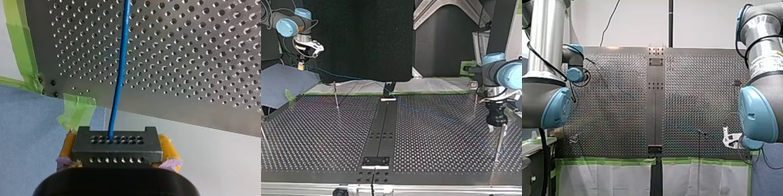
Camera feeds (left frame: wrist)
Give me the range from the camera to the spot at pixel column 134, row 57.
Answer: about 41.7 centimetres
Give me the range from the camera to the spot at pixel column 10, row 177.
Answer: about 70.0 centimetres
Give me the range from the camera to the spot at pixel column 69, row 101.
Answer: about 51.3 centimetres
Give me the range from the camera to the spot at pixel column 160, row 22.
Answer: about 36.6 centimetres
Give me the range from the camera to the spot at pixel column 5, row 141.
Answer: about 65.0 centimetres
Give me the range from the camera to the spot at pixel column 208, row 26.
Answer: about 35.7 centimetres
